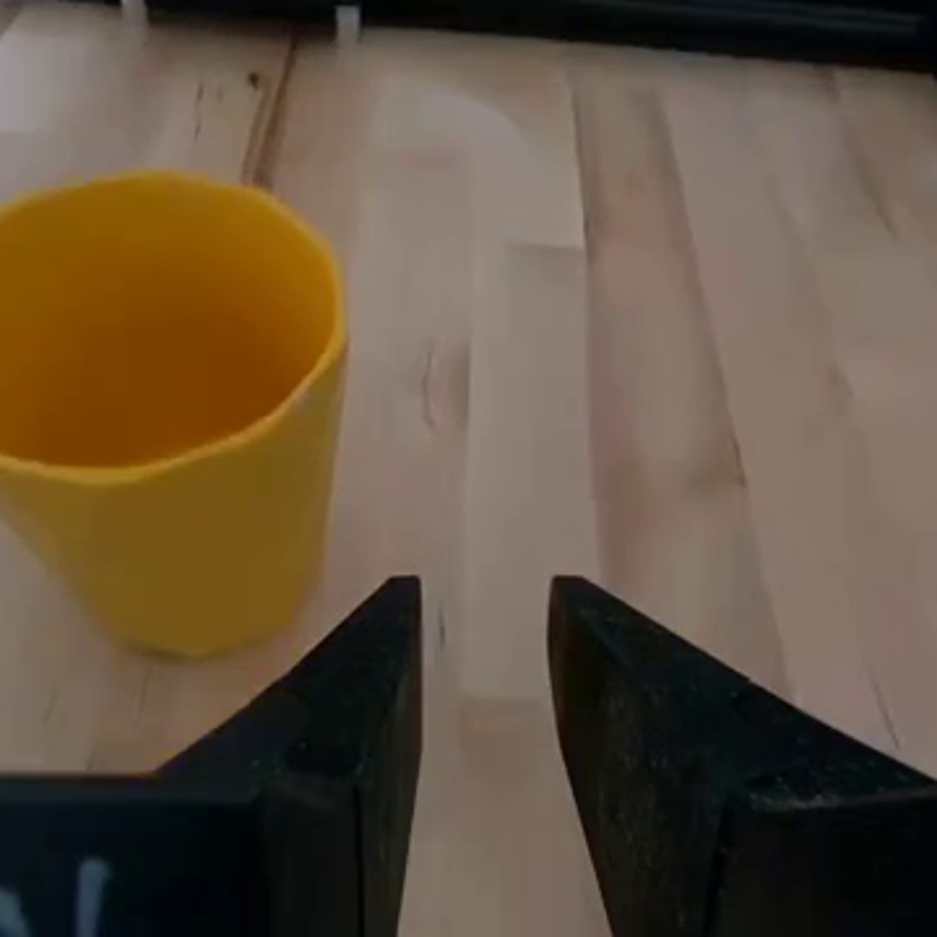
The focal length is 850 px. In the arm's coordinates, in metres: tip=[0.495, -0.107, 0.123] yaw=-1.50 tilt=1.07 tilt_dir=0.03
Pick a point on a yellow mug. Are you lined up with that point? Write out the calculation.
Yellow mug: at (123, 339)
Going straight down, the gripper lands at: (431, 884)
Gap right in the picture ~ -0.083 m
Gap up in the picture ~ 0.106 m
Picture right, in the arm's axes = (cos(yaw), sin(yaw)) = (cos(-1.50), sin(-1.50)) = (0.071, -0.997)
Picture up, in the arm's axes = (-sin(yaw), cos(yaw)) = (0.997, 0.071)
Move = gap right * picture right + gap up * picture up = -0.083 * (0.071, -0.997) + 0.106 * (0.997, 0.071) = (0.100, 0.090) m
Target = tip + move = (0.495, -0.107) + (0.100, 0.090) = (0.595, -0.017) m
Length of the move = sqrt(0.100**2 + 0.090**2) = 0.135 m
Lined up (within 0.02 m)? 0.135 >= 0.02, so no
